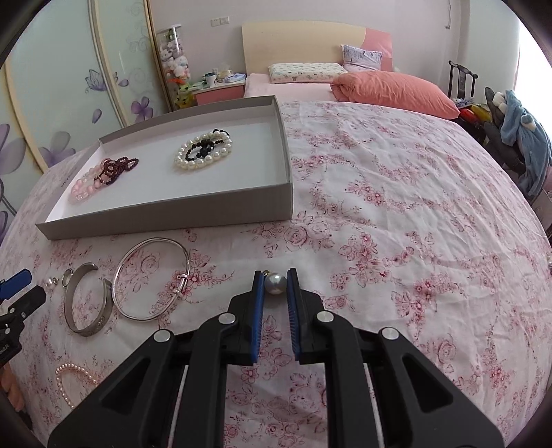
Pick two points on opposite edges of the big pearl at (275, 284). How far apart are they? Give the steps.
Real size ~ 1.3 cm
Edge pixels: (275, 272), (275, 294)
Size in pixels = 294 - 272 = 22 px
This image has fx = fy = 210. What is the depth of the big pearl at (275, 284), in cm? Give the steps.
Distance from the camera = focal length * real size / size in pixels = 210 * 1.3 / 22 = 12.4 cm
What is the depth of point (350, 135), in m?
0.241
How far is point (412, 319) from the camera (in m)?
0.103
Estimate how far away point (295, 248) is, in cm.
14.4
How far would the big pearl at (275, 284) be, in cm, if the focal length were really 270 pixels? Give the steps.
Distance from the camera = focal length * real size / size in pixels = 270 * 1.3 / 22 = 16.0 cm
